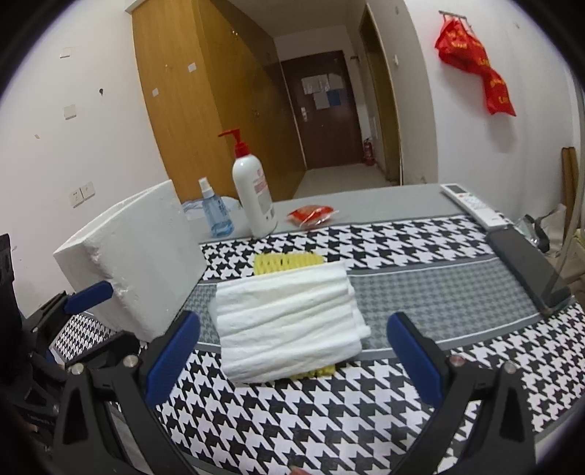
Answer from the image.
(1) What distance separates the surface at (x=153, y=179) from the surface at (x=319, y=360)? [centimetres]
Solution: 168.8 cm
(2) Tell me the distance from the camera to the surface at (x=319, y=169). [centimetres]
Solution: 370.6 cm
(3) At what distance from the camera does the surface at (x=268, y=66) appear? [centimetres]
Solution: 221.1 cm
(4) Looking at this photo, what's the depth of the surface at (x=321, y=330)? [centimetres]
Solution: 16.9 cm
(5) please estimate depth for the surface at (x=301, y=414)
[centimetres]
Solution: 14.3 cm
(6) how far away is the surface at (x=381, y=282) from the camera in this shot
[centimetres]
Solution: 24.6 cm
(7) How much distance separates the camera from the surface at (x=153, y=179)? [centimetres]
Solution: 135.1 cm
